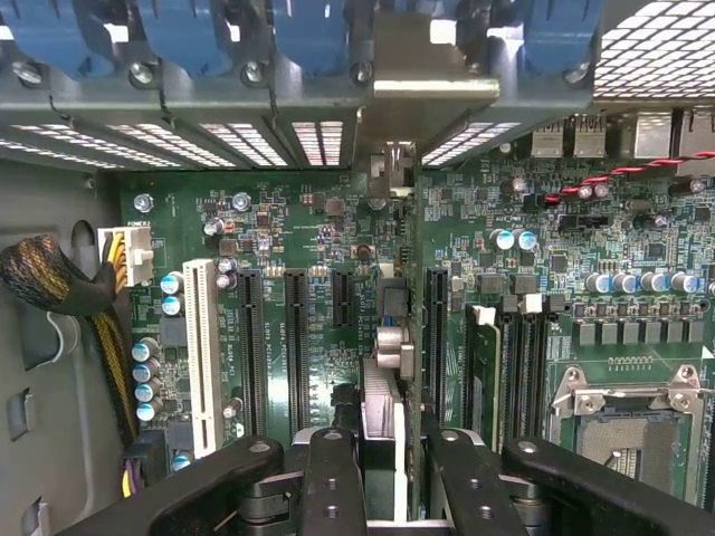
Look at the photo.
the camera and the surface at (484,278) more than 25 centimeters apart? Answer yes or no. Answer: no
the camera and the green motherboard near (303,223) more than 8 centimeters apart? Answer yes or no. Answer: yes
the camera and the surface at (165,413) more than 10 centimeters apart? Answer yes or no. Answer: yes
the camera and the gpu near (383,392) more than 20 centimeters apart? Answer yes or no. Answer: no
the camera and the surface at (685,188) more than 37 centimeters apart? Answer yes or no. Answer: no
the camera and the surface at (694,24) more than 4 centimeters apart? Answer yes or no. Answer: yes
